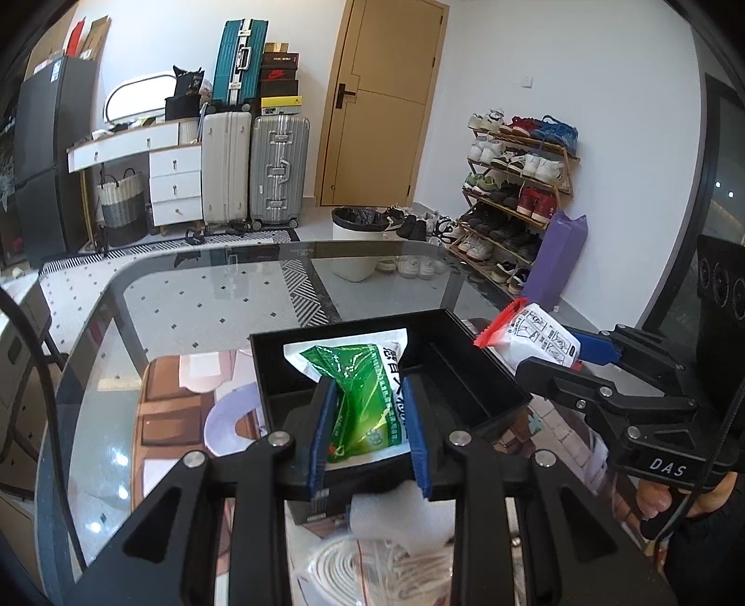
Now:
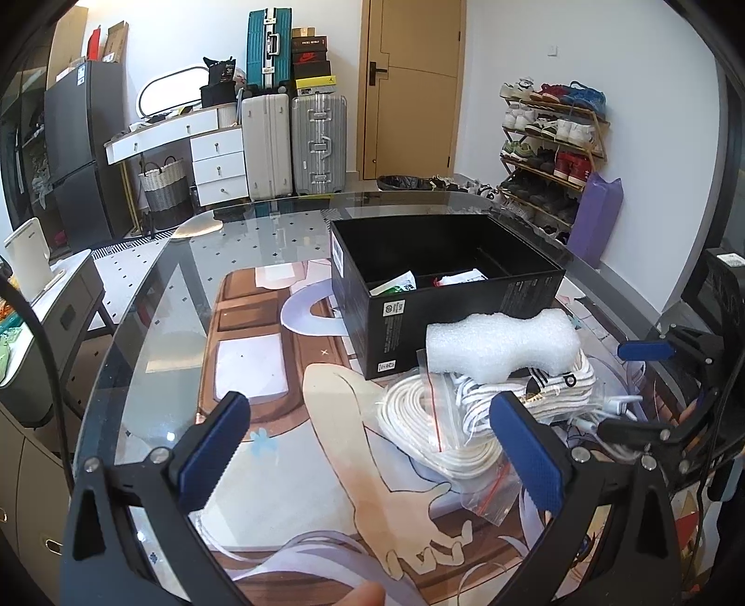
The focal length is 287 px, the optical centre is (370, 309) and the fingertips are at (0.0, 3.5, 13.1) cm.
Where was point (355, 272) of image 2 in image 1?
[271, 428]
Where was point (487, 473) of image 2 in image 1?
out of view
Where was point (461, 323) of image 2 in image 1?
[392, 494]
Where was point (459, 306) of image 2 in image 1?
[389, 477]
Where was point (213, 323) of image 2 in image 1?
[137, 433]
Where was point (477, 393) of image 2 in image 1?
[408, 562]
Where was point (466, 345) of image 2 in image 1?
[393, 524]
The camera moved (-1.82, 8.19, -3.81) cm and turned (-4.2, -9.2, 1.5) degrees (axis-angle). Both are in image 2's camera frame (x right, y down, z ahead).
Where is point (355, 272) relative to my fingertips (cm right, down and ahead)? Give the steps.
Match in image 1: (271, 428)
Lens distortion: too large to triangulate
Estimated depth ≈ 17.5 cm
Right of the camera = (x − centre x) × depth / focal length = (355 − 370) × 17.5 / 287 = -0.9 cm
Down from the camera = (y − centre y) × depth / focal length = (272 − 309) × 17.5 / 287 = -2.3 cm
From the fingertips = (right, down, depth) − fingertips = (-0.9, -2.3, 17.5) − (0.0, 3.5, 13.1) = (-0.9, -5.8, 4.4) cm
Would closing now pinch that exact spot? no
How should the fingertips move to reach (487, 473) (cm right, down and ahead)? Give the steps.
Match in image 1: out of view, so can't triangulate
Estimated depth ≈ 13.4 cm
Right of the camera ≈ 6.7 cm
Down from the camera ≈ 9.3 cm
From the fingertips = (right, down, depth) − fingertips = (6.7, 9.3, 13.4) − (0.0, 3.5, 13.1) = (6.7, 5.8, 0.3) cm
Would closing now pinch that exact spot? no
